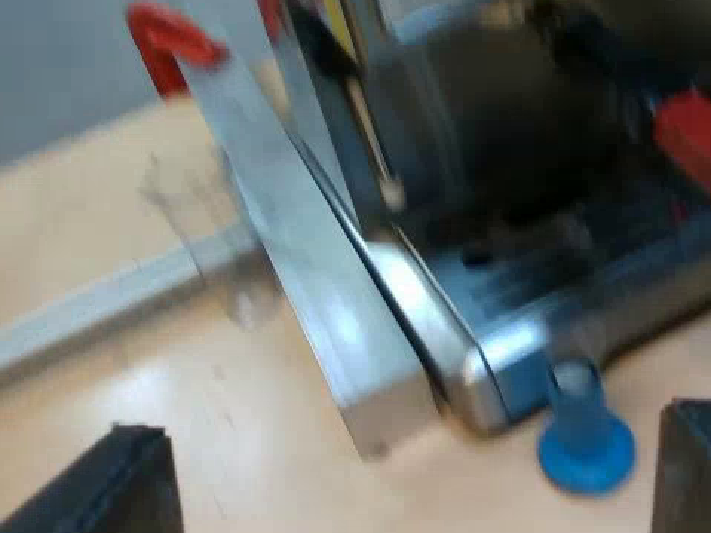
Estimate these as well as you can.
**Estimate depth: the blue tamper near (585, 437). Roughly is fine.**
44cm

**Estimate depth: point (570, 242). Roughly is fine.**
51cm

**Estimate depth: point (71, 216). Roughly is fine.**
77cm

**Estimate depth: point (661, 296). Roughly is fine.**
48cm

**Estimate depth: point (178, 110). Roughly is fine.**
84cm

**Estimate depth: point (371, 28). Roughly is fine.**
35cm

